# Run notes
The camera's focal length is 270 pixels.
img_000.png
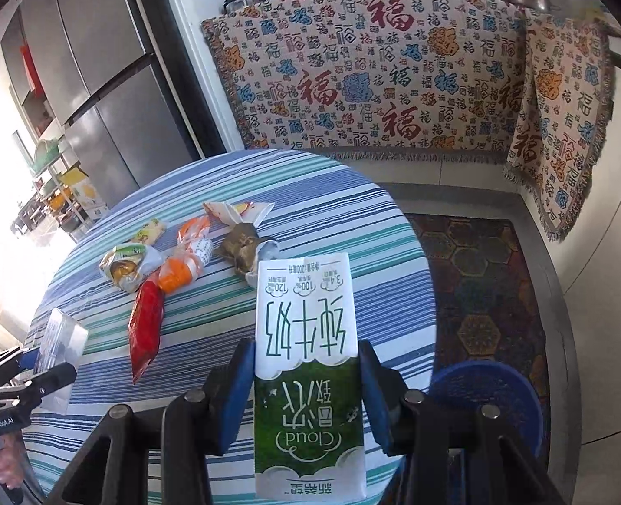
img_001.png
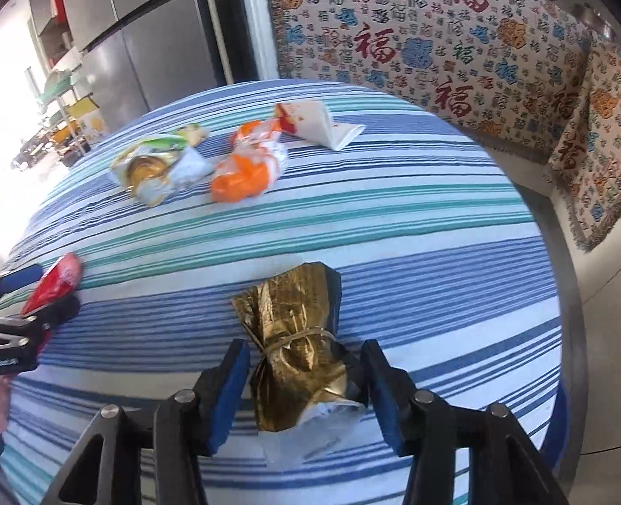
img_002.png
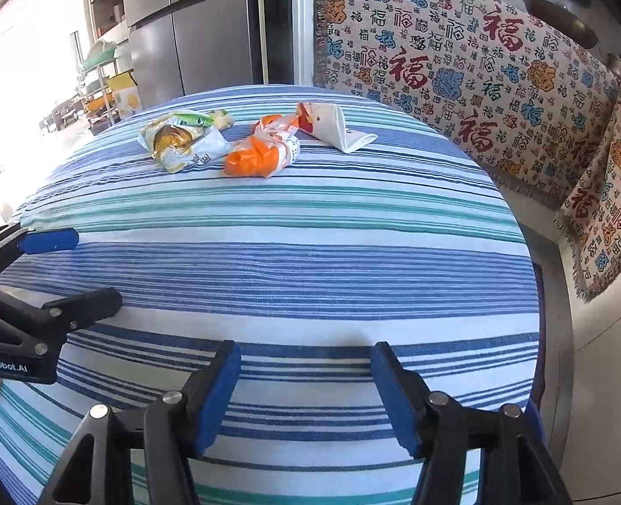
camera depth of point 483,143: 64 centimetres
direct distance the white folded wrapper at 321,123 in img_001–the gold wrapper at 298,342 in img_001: 18 centimetres
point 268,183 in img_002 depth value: 21 centimetres
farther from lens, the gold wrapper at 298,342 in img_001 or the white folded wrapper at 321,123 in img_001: The white folded wrapper
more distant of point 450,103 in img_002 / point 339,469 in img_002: Point 450,103 in img_002
